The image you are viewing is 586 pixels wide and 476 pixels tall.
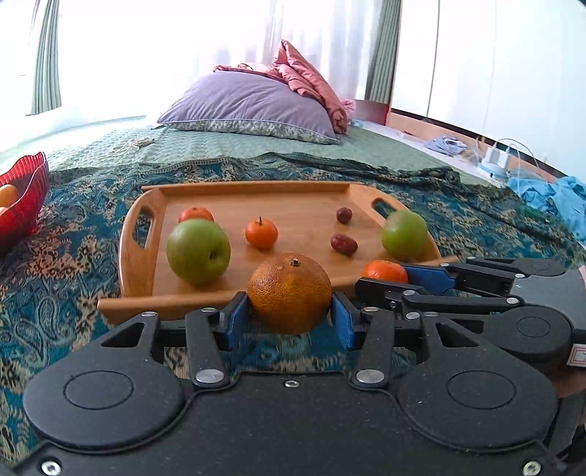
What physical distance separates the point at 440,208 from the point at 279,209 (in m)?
0.334

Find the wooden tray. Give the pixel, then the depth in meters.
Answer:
(304,198), 0.436 meters

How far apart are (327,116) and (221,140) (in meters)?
0.430

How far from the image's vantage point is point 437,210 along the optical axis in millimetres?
482

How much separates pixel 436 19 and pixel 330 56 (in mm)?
747

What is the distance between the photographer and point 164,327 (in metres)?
0.091

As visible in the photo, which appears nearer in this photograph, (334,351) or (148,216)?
(334,351)

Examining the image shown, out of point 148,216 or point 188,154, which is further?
point 188,154

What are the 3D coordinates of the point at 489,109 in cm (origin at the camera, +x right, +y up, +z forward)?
(94.9, 58.2, 95.3)

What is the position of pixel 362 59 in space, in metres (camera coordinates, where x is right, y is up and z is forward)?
(0.490, 1.190, 1.576)

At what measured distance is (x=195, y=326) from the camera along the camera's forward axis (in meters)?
0.088

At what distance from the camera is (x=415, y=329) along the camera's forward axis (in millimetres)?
89

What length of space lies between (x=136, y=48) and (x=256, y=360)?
173.7cm

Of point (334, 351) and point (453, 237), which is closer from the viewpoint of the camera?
point (334, 351)

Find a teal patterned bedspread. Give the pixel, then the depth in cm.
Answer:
(66, 256), 24.0 cm

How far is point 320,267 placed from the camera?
0.148 m

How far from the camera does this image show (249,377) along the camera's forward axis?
0.061 m

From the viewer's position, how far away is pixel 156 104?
4.478 ft

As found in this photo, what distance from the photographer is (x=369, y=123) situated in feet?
5.537
